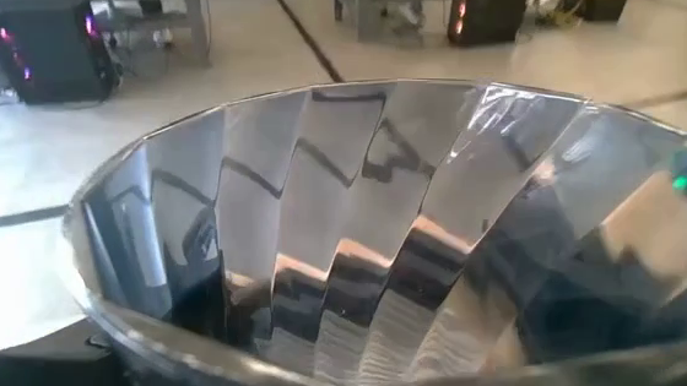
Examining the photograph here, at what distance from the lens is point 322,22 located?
10.993 ft

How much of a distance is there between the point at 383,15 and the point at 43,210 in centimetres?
277.4

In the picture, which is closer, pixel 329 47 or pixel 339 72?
pixel 339 72

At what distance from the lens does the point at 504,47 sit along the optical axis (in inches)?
116.27

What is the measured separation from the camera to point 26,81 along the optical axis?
218.1 centimetres

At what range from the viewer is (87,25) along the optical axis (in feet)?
7.029

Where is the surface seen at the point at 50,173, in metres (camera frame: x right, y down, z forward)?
(-1.289, -0.086, 1.739)

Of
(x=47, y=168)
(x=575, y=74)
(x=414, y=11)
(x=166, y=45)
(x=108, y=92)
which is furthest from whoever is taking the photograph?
(x=414, y=11)

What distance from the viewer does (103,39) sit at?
2344 millimetres

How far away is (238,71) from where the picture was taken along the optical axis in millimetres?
2553

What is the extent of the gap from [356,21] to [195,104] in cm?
157.3

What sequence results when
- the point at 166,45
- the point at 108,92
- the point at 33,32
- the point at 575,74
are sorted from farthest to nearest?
the point at 166,45 > the point at 575,74 > the point at 108,92 > the point at 33,32

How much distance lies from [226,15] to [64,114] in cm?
182.7

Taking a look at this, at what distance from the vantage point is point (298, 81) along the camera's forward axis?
2437 millimetres

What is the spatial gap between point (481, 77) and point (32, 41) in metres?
2.554

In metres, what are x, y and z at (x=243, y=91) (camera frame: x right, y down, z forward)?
(-0.587, -0.599, 2.339)

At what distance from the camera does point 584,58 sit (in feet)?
9.205

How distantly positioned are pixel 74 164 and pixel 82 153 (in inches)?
3.49

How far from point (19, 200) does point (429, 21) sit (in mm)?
3107

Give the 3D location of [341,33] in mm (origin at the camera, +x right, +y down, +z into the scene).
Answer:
(-13, -1261, 3140)

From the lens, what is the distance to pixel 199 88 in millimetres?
2369

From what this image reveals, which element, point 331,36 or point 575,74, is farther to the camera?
point 331,36

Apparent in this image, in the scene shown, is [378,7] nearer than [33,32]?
No
